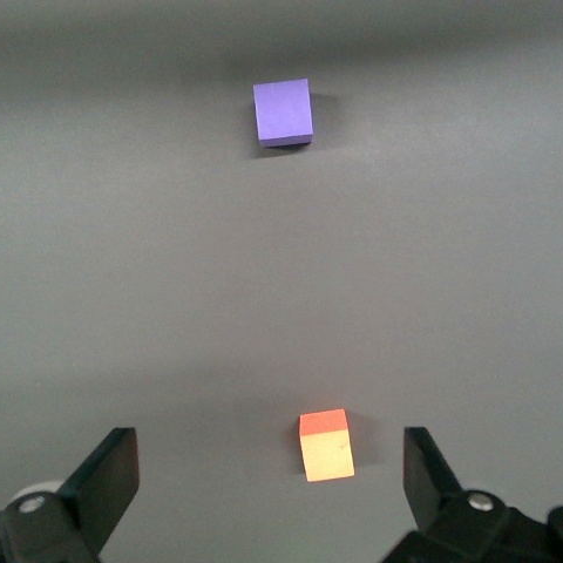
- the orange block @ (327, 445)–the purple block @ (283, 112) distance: 0.406 meters
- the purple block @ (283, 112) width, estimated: 0.063 meters
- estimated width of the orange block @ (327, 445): 0.065 meters
